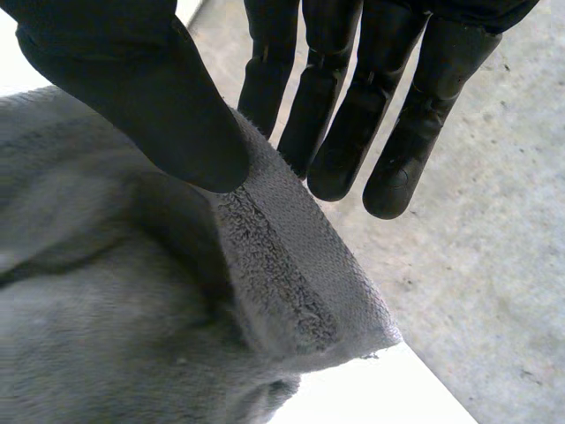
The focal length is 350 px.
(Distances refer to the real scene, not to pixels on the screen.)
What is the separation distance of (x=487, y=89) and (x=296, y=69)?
0.353m

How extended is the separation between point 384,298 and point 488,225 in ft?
0.673

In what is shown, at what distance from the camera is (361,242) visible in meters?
0.634

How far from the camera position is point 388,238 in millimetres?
610

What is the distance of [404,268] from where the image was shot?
59.5 cm

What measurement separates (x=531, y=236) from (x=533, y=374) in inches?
7.88

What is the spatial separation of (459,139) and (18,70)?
67.2cm

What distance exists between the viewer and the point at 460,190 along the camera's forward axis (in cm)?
55.8

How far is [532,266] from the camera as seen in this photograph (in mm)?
507

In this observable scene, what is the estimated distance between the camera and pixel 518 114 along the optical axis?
0.523 metres

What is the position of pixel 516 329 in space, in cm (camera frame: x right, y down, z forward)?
(35.3, 17.9, 51.4)

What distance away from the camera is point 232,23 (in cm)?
80.2

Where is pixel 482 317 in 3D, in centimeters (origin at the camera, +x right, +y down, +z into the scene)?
(31.5, 16.8, 53.5)

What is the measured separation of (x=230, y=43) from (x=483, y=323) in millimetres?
755

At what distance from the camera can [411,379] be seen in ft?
1.714

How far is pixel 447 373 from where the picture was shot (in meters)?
0.556

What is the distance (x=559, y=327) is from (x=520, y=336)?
5.0cm

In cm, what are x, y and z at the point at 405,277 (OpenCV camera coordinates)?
(21.6, 11.8, 59.4)
